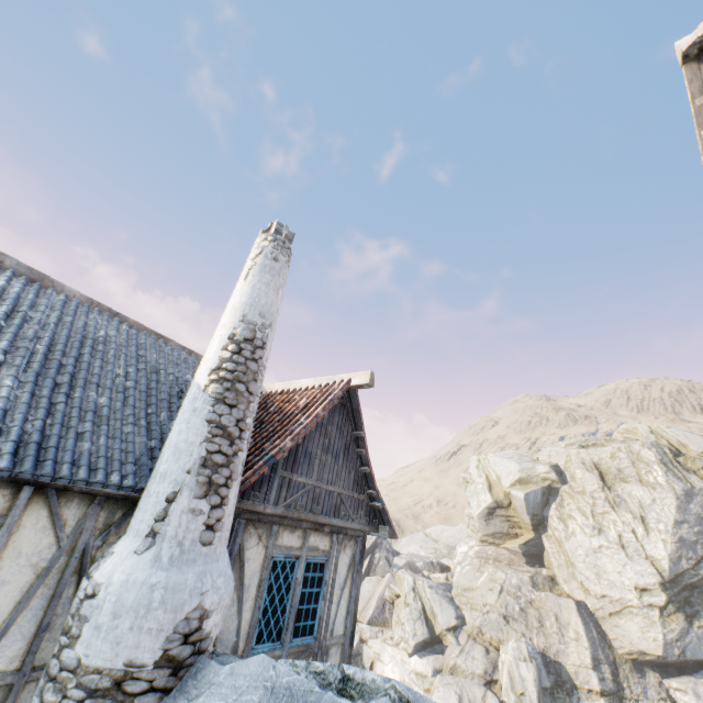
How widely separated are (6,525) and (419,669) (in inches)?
1103

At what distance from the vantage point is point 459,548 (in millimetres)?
32594

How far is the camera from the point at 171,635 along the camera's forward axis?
370 centimetres

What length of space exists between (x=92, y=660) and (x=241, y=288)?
16.0 feet

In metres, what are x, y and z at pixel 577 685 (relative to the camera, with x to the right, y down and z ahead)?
(13.47, 19.95, 20.97)

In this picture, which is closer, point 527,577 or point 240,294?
point 240,294

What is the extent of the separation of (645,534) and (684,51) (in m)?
30.2

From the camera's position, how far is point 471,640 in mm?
23828

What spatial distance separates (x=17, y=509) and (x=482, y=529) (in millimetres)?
35626

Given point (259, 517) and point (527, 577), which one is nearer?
point (259, 517)

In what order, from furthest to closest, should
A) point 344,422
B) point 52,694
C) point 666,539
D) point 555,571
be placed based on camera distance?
point 555,571 → point 666,539 → point 344,422 → point 52,694

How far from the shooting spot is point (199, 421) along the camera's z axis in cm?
482

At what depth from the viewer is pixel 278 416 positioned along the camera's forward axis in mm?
7371

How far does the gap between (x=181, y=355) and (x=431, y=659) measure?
1073 inches

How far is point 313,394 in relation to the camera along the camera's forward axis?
7719 millimetres

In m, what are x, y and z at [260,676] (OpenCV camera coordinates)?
(-0.94, 3.37, 3.65)

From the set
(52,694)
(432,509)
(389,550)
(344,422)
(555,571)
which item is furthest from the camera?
(432,509)

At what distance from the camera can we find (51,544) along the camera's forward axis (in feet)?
13.7

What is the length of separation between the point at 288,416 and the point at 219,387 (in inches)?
93.7

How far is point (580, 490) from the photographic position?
95.7ft

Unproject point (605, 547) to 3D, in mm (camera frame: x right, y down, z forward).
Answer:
(18346, 14146, 25359)

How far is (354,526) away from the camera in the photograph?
7516mm
